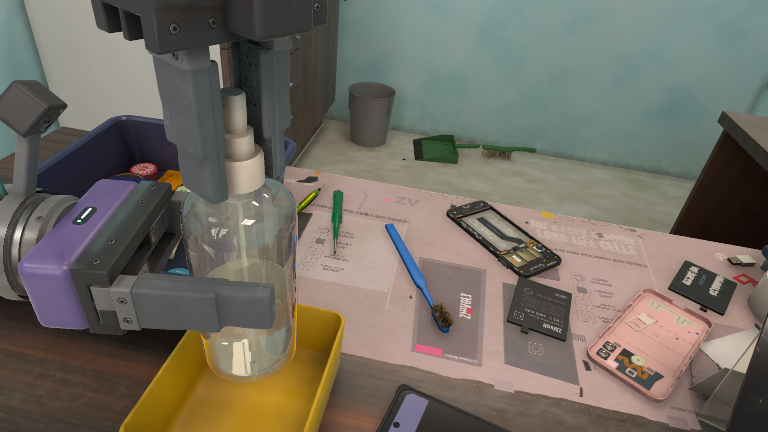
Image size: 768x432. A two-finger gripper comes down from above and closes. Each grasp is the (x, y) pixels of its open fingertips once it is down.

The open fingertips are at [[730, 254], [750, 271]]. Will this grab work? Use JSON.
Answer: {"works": true}

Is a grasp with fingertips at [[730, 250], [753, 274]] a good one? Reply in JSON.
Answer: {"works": true}

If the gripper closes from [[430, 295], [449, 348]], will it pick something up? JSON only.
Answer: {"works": true}

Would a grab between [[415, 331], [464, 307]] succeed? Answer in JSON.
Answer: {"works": true}

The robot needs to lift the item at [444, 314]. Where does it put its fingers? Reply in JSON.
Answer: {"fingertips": [[424, 323], [458, 317]]}

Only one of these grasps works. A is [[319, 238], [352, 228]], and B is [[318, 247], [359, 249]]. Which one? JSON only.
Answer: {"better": "A", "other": "off_balance"}

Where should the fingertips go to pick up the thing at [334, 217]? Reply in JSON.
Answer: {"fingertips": [[323, 219], [349, 221]]}

